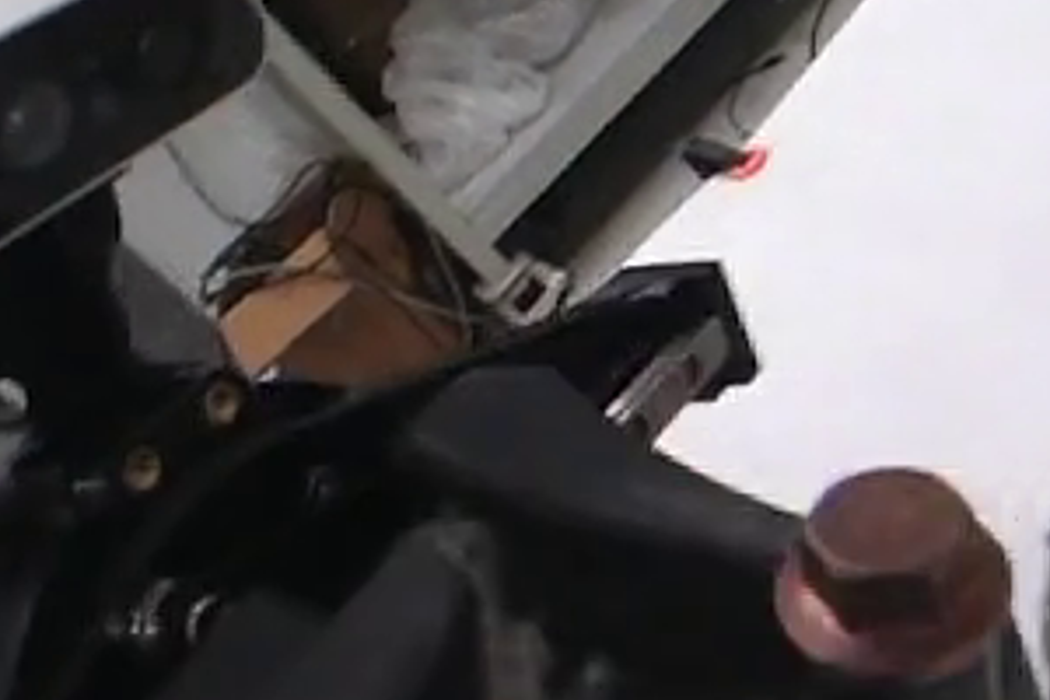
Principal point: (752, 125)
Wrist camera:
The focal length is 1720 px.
Compute the position of the copper bolt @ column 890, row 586 relative to the camera in metres. Axis convention: x right, y forward, z up.
(0.012, 0.152, -0.041)

